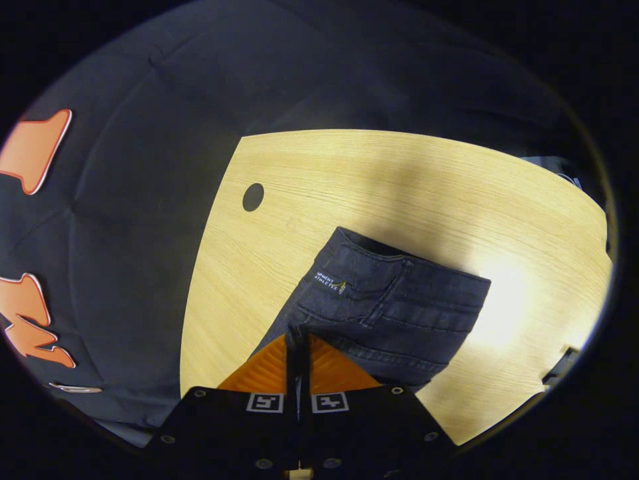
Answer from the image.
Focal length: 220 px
Query: Estimate depth: the table at (x=372, y=180). Tell me briefly.
Result: 0.245 m, roughly.
Query: So how far away from us is the small label at (x=331, y=281) in this picture? Tell me briefly.
Result: Looks like 0.227 m.
Query: point (x=194, y=151) or the jeans at (x=399, y=300) nearer to camera
Tell me briefly.
Result: The jeans at (x=399, y=300) is closer to the camera.
Query: I'd like the distance from the camera to point (x=263, y=259). Tell me briefly.
Result: I'd estimate 0.318 m.
Query: Please report the distance between the lens and point (x=287, y=269). Tell me briefly.
Result: Close to 0.289 m.
